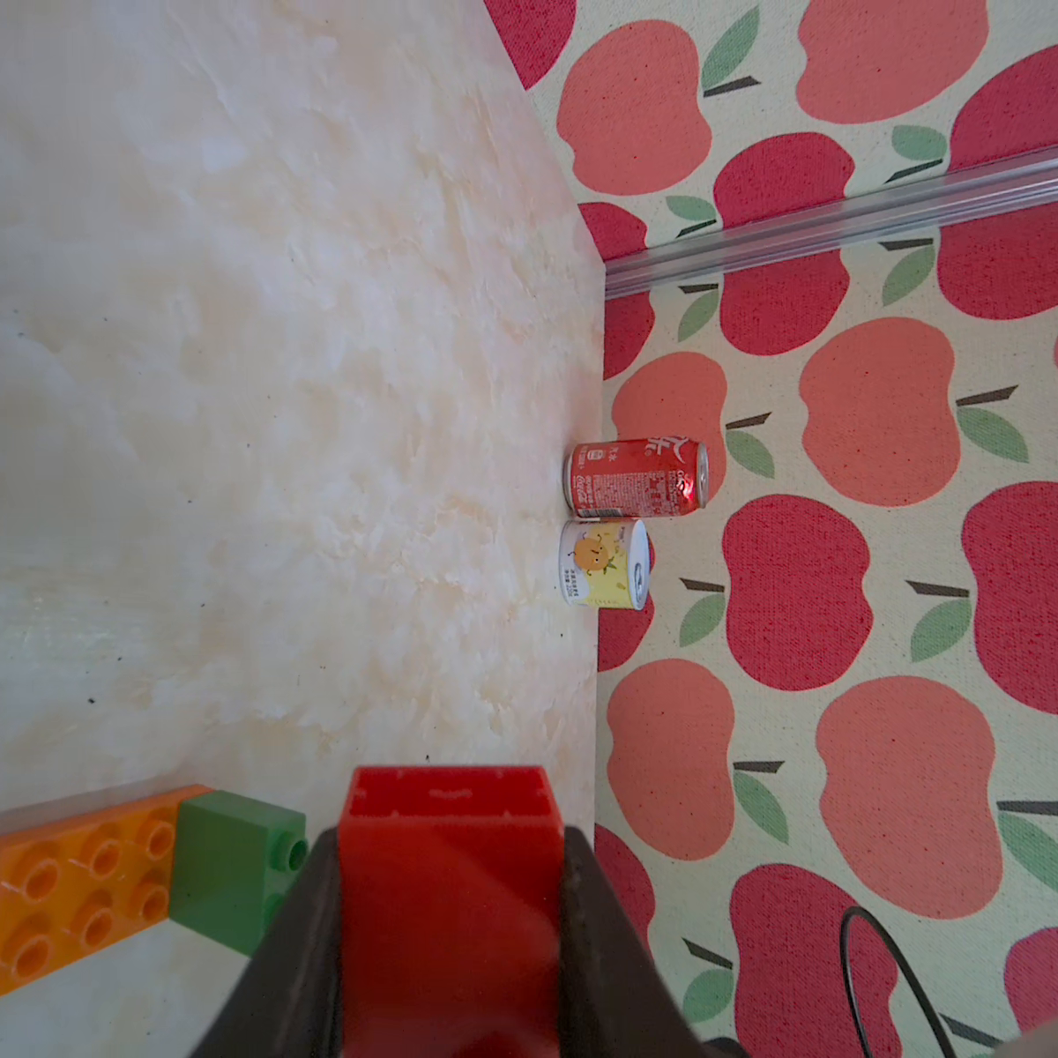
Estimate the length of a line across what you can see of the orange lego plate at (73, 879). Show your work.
Actual span ≈ 3.6 cm
Opposite edges: (56, 821), (112, 943)
Span in the image = √((112 - 56)² + (943 - 821)²) = 134 px
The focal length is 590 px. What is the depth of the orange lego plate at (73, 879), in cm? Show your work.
Depth = focal length · actual span / span in the image = 590 · 3.6 / 134 = 15.9 cm
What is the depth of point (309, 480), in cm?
25.1
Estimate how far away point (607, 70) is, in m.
0.519
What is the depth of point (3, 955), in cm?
13.8
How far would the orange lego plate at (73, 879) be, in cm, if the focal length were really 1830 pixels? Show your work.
Depth = focal length · actual span / span in the image = 1830 · 3.6 / 134 = 49.2 cm
